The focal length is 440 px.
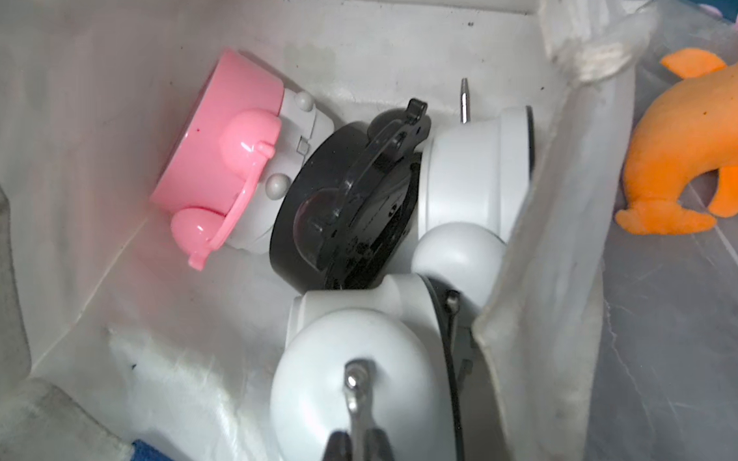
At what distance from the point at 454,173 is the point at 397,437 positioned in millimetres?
114

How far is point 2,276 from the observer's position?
15.2 cm

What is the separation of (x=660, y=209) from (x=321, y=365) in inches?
11.68

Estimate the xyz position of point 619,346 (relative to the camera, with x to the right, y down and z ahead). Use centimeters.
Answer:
(16.4, 7.0, 30.3)

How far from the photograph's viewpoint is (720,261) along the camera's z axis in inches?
13.04

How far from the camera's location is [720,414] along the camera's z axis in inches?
11.24

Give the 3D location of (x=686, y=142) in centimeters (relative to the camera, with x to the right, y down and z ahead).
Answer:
(21.0, -5.6, 30.3)

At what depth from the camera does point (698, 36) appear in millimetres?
442

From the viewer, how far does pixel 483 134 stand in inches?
7.59

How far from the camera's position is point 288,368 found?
11.1cm

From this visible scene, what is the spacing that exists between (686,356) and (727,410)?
0.033m

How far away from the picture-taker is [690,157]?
30.1 cm

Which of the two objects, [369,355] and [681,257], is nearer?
[369,355]

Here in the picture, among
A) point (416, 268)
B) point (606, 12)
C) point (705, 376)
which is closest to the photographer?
point (606, 12)

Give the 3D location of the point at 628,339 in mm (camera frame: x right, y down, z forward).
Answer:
(170, 66, 305)

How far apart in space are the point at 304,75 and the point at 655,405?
0.949 feet

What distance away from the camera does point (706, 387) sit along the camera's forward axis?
0.960ft

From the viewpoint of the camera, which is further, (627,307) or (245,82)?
(627,307)

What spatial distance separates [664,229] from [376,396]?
29.5cm

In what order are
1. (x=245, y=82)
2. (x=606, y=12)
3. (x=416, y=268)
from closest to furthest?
1. (x=606, y=12)
2. (x=416, y=268)
3. (x=245, y=82)

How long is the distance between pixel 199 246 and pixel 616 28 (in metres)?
0.212

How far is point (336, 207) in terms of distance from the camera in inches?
7.91

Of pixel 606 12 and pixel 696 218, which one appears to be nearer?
pixel 606 12
